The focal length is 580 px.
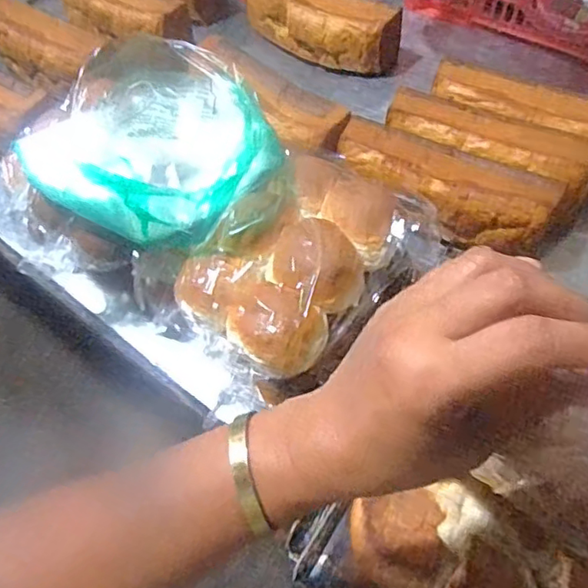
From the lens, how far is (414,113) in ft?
1.919

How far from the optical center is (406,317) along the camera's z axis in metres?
0.231

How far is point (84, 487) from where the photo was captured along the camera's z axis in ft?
0.995

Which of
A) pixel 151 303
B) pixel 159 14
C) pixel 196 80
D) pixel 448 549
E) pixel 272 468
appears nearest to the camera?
pixel 272 468

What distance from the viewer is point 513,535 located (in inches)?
16.30

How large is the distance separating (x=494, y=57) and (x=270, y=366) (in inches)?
23.57

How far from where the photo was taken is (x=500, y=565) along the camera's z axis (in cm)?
40.5

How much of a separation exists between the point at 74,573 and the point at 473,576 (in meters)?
0.255

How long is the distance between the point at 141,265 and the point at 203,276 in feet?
0.305

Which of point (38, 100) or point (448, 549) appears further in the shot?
point (38, 100)

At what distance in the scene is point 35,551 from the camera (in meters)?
0.292

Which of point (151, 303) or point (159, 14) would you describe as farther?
point (159, 14)

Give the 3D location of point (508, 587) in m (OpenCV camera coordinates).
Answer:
(0.137, 0.187, 0.397)

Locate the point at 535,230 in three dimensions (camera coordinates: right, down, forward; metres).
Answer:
(0.220, -0.060, 0.535)

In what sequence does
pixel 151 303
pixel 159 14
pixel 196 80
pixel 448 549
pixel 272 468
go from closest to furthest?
pixel 272 468 → pixel 448 549 → pixel 196 80 → pixel 151 303 → pixel 159 14

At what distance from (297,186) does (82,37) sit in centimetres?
40.7

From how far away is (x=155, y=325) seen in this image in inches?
22.02

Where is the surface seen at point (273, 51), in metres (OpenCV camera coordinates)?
(-0.029, -0.335, 0.768)

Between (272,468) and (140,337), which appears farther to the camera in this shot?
(140,337)

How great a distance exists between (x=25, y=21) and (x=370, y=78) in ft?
1.483

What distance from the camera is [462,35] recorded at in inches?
30.66

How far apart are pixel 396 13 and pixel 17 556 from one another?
26.36 inches

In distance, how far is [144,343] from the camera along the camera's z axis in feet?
1.872
